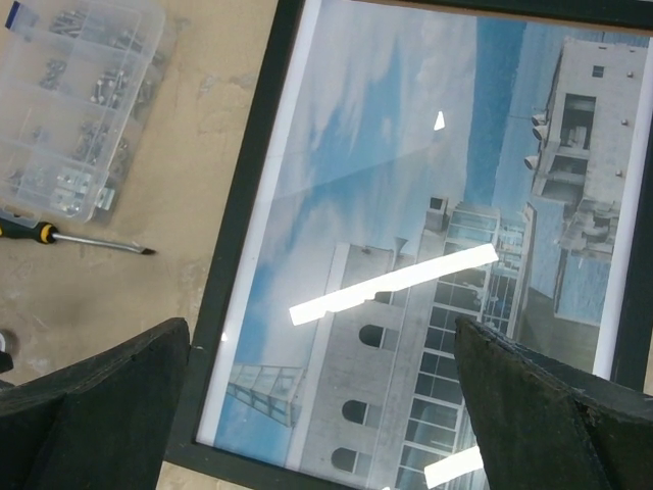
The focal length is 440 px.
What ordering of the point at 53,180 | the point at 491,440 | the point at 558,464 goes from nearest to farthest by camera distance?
the point at 558,464, the point at 491,440, the point at 53,180

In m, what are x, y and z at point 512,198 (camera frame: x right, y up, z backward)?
(0.147, 0.037, -0.350)

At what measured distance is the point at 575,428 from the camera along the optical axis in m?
0.075

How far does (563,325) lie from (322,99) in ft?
0.868

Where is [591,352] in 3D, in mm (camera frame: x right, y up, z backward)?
(198, -80, -327)

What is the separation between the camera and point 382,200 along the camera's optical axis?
36.3 centimetres

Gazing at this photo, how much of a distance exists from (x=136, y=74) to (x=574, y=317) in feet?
1.369

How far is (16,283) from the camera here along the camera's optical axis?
0.410m

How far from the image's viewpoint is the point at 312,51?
1.270 ft

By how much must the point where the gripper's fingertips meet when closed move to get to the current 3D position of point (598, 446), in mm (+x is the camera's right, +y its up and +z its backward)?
(45, -4, 79)

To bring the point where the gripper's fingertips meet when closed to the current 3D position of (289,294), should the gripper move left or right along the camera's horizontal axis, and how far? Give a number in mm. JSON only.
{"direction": "left", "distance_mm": 29}

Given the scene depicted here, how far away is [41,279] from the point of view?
0.407 meters

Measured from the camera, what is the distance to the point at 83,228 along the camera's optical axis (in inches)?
16.07

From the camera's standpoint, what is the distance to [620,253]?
0.333m

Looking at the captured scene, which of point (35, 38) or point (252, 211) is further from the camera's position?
point (35, 38)

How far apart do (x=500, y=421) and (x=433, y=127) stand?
0.297 metres

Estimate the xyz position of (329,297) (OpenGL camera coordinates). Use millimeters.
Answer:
(2, -42, -358)

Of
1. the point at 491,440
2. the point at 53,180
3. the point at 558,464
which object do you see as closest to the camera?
the point at 558,464

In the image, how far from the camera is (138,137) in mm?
414

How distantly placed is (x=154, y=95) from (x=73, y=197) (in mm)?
121

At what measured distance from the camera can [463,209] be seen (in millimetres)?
354

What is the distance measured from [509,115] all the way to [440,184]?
0.259 ft

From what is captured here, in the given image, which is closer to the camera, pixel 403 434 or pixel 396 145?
pixel 403 434

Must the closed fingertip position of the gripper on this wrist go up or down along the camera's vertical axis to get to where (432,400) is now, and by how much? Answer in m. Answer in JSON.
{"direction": "down", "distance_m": 0.091}

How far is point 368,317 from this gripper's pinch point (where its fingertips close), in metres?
0.210

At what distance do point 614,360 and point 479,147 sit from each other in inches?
7.50
